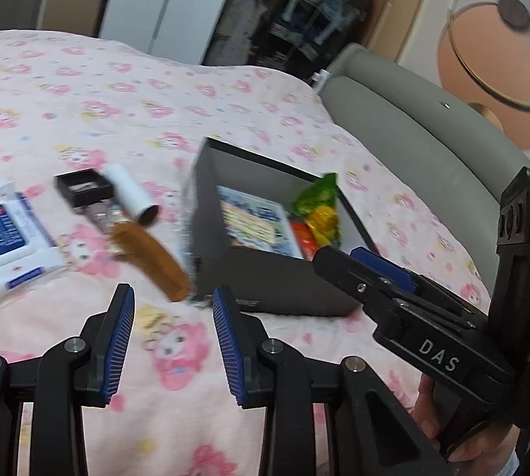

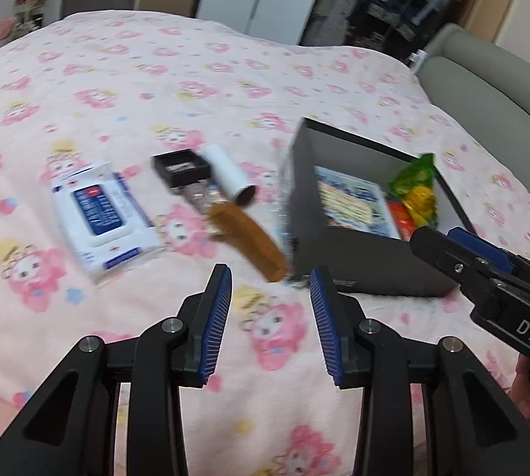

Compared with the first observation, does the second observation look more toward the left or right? left
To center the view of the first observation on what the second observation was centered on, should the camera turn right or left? left
